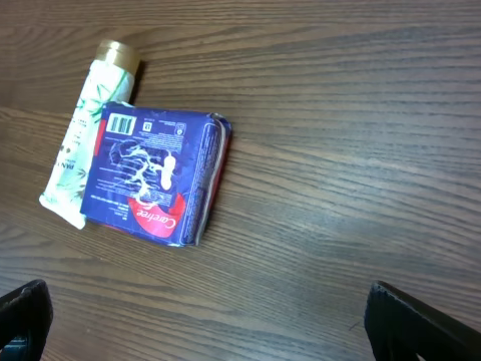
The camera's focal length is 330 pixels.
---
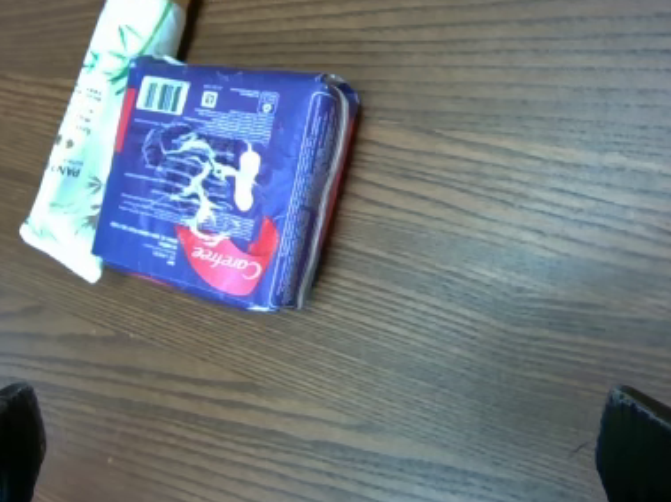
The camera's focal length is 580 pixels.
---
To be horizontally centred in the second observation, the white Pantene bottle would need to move right.
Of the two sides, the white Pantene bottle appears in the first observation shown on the left.
